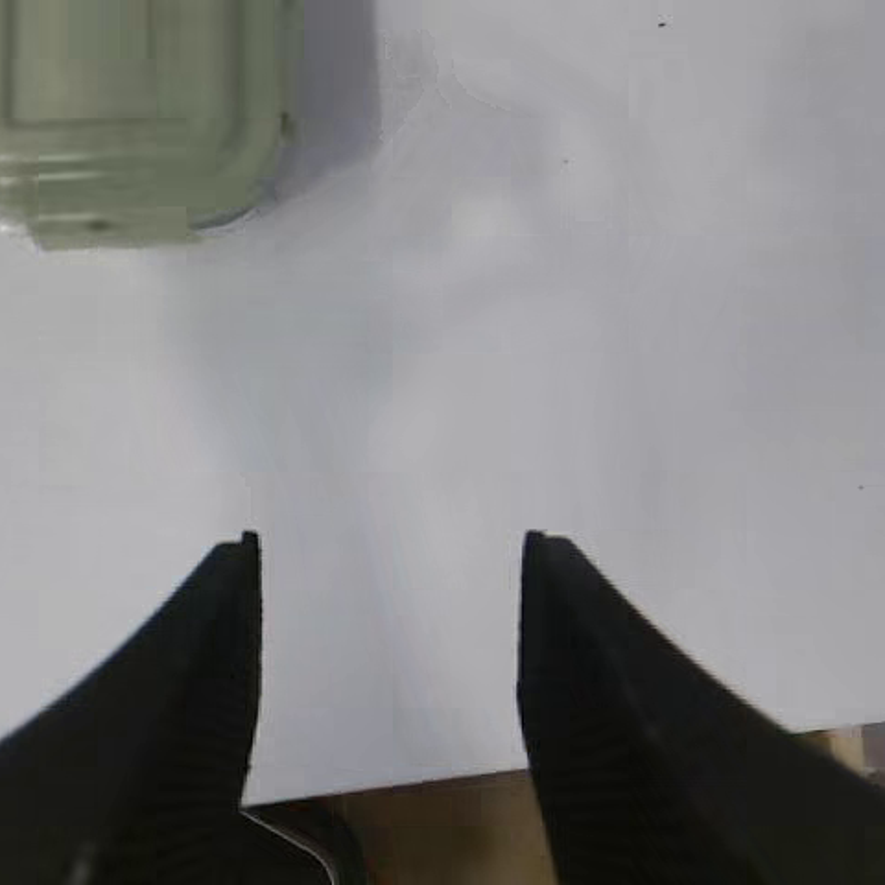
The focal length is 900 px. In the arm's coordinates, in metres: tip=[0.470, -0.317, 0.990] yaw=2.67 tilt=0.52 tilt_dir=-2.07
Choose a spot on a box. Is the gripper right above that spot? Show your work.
Box: at (109, 109)
Spot straight below the gripper: (372, 538)
Gap right in the image ≈ -0.073 m
Gap up in the image ≈ 0.124 m
Image right, in the arm's axes = (cos(yaw), sin(yaw)) = (cos(2.67), sin(2.67)) = (-0.891, 0.454)
Image up, in the arm's axes = (-sin(yaw), cos(yaw)) = (-0.454, -0.891)
Move = gap right × image right + gap up × image up = -0.073 × (-0.891, 0.454) + 0.124 × (-0.454, -0.891) = (0.009, -0.144) m
New position = tip + move = (0.470, -0.317) + (0.009, -0.144) = (0.479, -0.461) m
Length of the move = √(0.009² + (-0.144)²) = 0.144 m
Lined up (within 0.02 m)? 0.144 ≥ 0.02, so no
